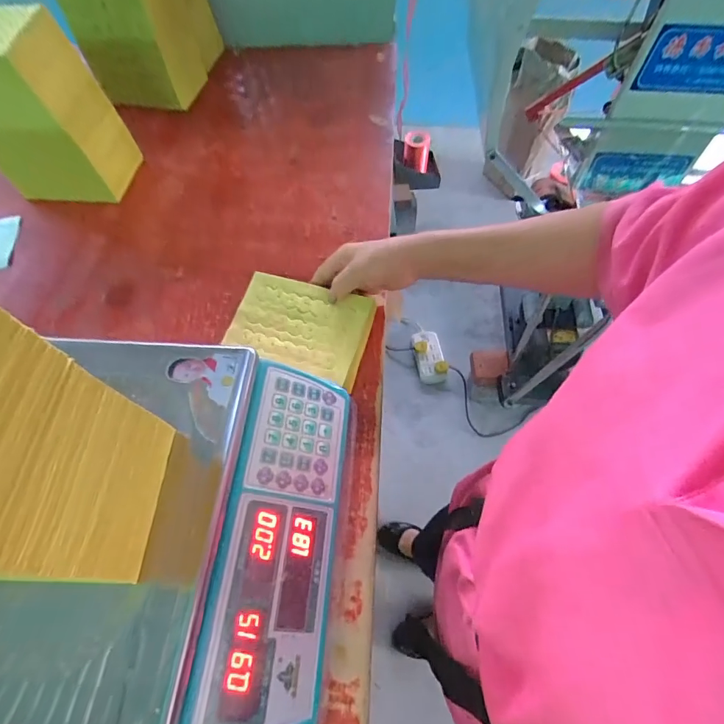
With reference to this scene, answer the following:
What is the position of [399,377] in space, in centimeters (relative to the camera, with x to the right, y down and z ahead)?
(13.5, 5.5, 150.2)

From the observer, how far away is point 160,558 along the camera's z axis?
31.0 centimetres

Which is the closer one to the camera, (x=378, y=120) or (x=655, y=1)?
(x=378, y=120)

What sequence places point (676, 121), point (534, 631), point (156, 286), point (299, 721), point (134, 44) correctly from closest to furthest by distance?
1. point (534, 631)
2. point (299, 721)
3. point (156, 286)
4. point (134, 44)
5. point (676, 121)

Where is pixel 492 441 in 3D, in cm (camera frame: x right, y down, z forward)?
(43.8, 26.8, 138.6)

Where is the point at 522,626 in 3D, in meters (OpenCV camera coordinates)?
(0.086, 0.142, 0.222)

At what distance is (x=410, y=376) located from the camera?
59.41 inches

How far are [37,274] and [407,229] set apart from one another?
4.619 feet

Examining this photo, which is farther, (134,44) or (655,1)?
(655,1)

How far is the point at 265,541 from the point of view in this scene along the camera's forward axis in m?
0.35

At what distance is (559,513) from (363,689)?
0.848 feet

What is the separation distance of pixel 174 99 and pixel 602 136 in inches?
37.81

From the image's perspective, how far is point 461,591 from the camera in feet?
1.17

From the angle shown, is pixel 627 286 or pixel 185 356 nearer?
pixel 627 286

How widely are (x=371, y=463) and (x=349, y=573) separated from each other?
0.356 feet

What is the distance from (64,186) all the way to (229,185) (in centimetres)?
23.8

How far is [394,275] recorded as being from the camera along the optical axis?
1.557 ft

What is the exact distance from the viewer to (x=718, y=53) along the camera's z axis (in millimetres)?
835

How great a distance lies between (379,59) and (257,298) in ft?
2.06

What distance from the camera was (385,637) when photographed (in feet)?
3.59

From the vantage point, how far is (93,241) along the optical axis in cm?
60.6

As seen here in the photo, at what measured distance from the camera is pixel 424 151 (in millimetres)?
1741

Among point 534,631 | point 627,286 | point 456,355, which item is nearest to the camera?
point 534,631
